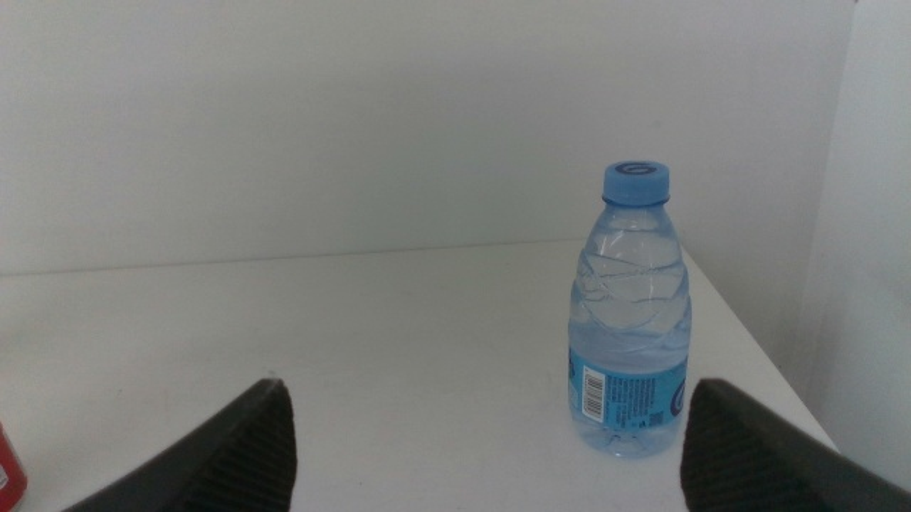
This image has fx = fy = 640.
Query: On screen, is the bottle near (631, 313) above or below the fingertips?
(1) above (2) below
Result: (1) above
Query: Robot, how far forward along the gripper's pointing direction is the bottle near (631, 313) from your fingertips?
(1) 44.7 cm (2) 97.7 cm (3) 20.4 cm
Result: (3) 20.4 cm
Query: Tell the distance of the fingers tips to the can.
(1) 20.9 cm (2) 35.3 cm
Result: (2) 35.3 cm
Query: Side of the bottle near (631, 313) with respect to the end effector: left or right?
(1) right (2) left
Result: (1) right
